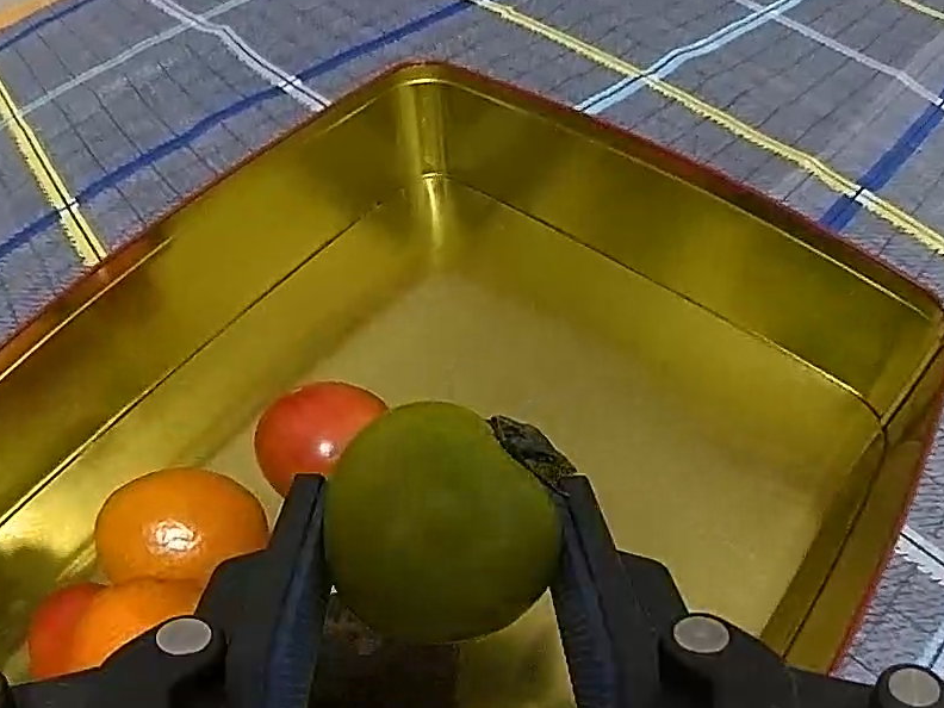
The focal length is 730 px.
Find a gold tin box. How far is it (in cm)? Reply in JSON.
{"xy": [679, 217], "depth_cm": 18.9}
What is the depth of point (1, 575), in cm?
16.3
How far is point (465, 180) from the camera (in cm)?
23.8
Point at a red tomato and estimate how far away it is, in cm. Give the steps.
Pixel: (312, 429)
Edges: (262, 475), (352, 385)
Apparent span = sqrt((352 - 262)^2 + (475 - 385)^2) = 127 px
Real span ≈ 3.0 cm
Depth = focal length * real span / apparent span = 730 * 3.0 / 127 = 17.2 cm
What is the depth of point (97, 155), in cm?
28.5
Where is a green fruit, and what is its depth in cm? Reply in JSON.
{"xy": [438, 525], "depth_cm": 9.5}
